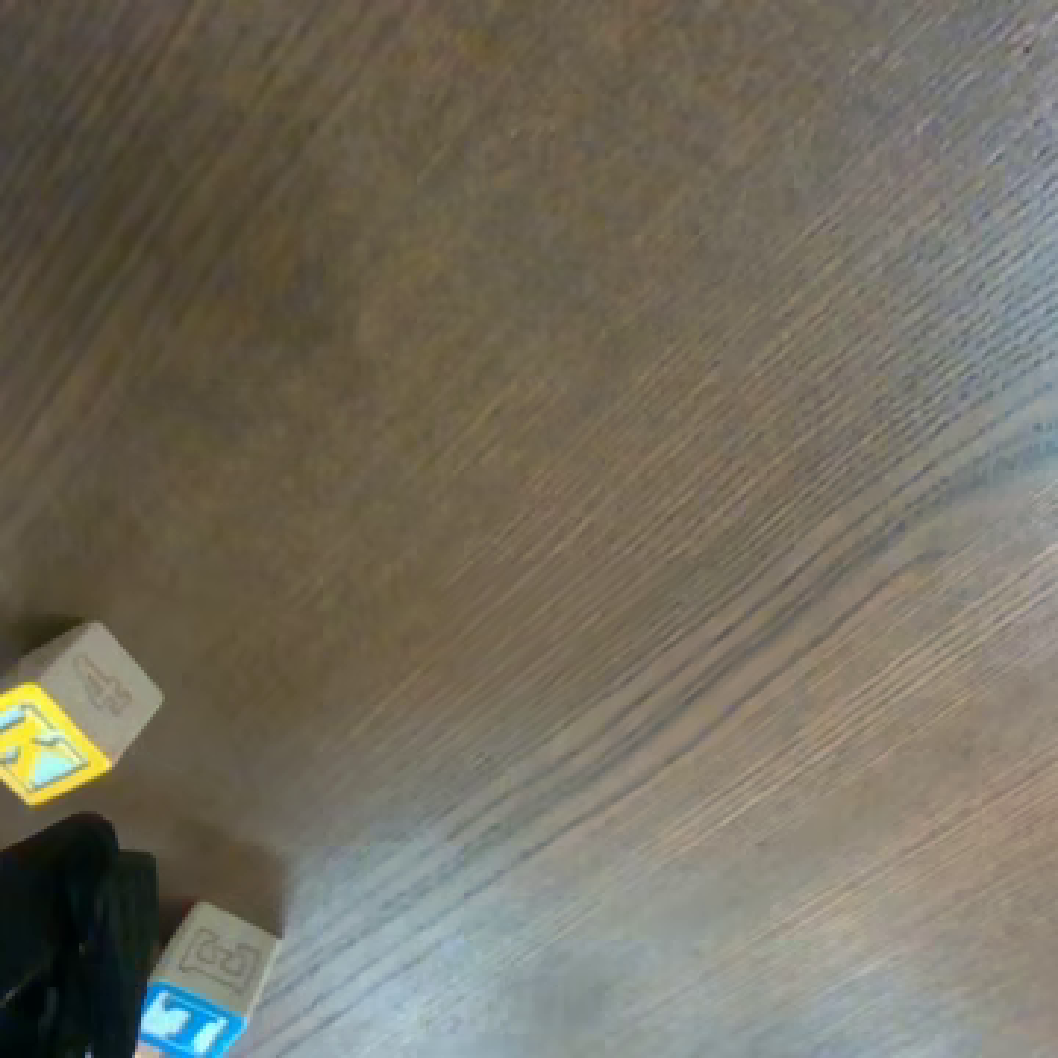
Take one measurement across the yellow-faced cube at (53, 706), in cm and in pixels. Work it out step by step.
Physical size ≈ 3.3 cm
Opposite edges: (17, 668), (110, 766)
Apparent size = √((110 − 17)² + (766 − 668)²) = 135 px
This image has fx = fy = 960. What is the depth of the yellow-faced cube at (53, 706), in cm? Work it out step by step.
Distance = focal length × physical size / apparent size = 960 × 3.3 / 135 = 23.5 cm
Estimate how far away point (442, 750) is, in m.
0.27
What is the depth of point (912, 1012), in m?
0.31
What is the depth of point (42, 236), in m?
0.21
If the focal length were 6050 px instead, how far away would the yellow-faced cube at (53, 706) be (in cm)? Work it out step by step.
Distance = focal length × physical size / apparent size = 6050 × 3.3 / 135 = 147.9 cm
